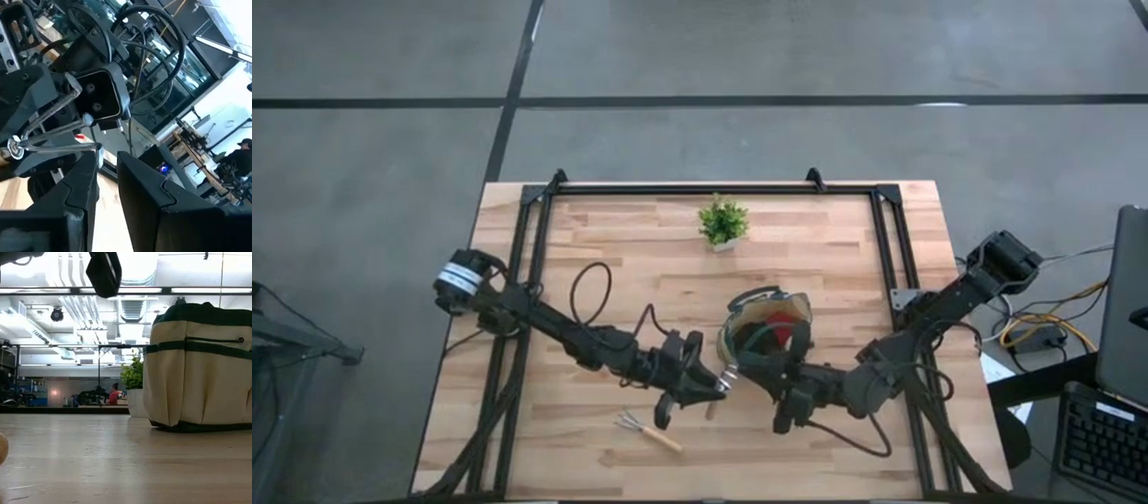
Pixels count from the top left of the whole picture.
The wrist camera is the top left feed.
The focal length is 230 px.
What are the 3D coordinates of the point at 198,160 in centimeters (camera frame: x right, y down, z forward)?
(106.8, 52.0, 364.2)

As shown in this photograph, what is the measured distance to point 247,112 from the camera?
14.695 ft

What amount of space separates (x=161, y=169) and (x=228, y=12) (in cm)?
286.1

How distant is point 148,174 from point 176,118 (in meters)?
5.051

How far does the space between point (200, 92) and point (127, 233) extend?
4.623 metres

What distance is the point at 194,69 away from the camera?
191.73 inches

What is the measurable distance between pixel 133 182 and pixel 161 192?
1.4cm

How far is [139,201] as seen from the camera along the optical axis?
0.251 feet

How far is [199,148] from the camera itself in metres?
4.110

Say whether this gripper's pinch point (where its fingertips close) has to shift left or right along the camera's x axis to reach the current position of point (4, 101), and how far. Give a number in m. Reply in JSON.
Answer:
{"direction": "left", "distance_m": 0.083}

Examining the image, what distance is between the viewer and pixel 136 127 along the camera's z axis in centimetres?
546.0

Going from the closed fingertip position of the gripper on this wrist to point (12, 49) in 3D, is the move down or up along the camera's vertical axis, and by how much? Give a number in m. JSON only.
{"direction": "up", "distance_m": 0.081}

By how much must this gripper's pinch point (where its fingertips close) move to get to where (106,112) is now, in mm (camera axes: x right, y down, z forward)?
(-11, -30, 103)

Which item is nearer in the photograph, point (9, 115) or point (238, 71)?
point (9, 115)

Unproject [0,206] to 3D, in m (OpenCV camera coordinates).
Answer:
(-0.214, 0.139, 0.360)

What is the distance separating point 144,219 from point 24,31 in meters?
0.178

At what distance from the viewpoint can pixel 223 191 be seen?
132.37 inches

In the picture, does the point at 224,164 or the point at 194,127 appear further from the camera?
the point at 194,127

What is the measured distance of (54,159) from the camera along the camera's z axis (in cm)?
18.3

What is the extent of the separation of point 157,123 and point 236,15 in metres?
2.440

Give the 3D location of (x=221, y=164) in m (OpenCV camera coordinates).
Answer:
(1.430, 0.580, 3.735)

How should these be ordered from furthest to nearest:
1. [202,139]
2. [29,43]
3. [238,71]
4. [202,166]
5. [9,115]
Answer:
[238,71]
[202,139]
[202,166]
[29,43]
[9,115]

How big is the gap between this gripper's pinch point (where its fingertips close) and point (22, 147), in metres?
0.079

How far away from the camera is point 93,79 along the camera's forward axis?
0.205m

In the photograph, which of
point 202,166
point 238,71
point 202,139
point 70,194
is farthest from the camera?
point 238,71

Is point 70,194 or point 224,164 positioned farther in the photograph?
point 224,164

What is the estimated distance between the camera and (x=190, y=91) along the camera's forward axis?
495.3 cm
